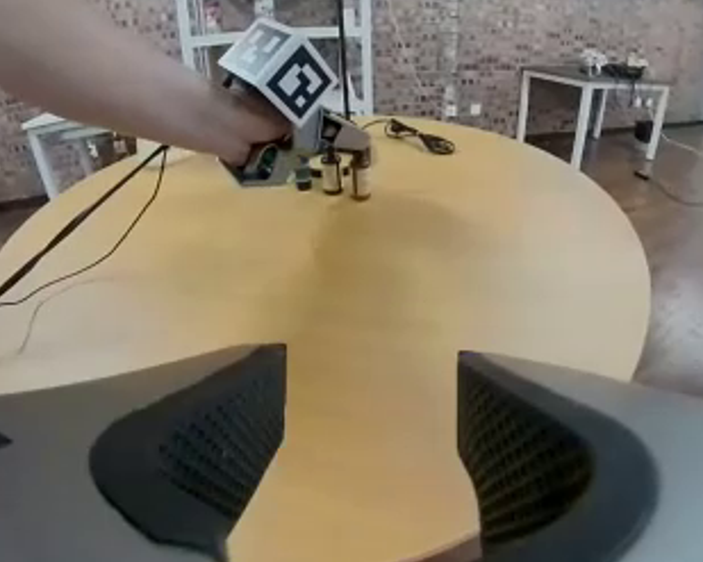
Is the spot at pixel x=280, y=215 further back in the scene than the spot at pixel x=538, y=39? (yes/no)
No.

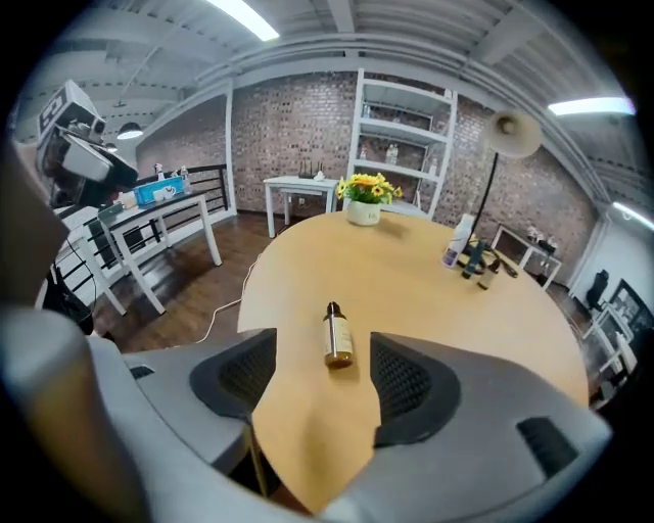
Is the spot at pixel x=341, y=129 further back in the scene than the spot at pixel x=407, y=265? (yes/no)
Yes.

